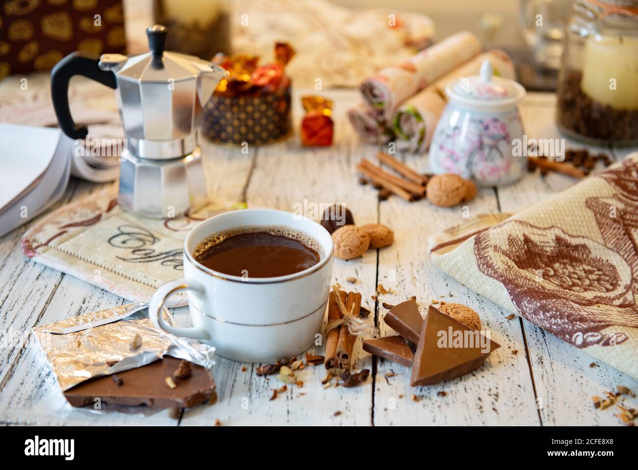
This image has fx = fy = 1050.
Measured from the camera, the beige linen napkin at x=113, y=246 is 30.1 inches away.
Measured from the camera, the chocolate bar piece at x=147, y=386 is 24.0 inches away.
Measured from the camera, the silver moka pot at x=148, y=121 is 30.3 inches away.
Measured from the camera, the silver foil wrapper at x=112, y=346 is 25.1 inches away.
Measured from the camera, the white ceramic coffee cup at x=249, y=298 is 24.1 inches away.
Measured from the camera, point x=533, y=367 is 25.6 inches away.
